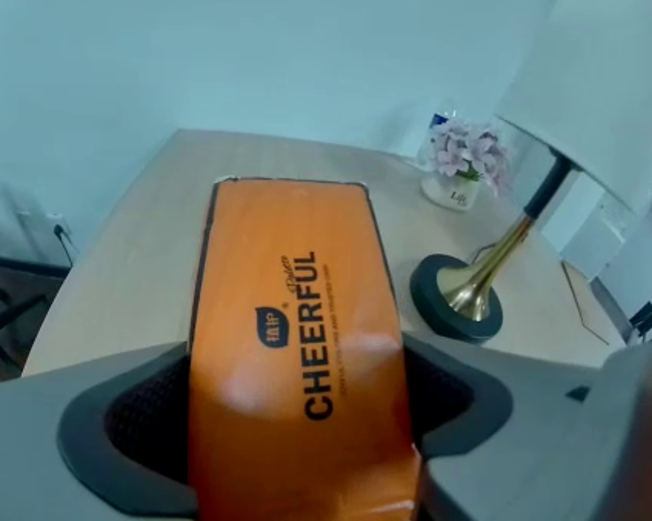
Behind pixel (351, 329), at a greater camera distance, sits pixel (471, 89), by 45.1 centimeters.
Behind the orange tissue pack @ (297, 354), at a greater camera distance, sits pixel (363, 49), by 33.2 centimeters.
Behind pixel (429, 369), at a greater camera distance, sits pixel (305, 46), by 30.1 centimeters.
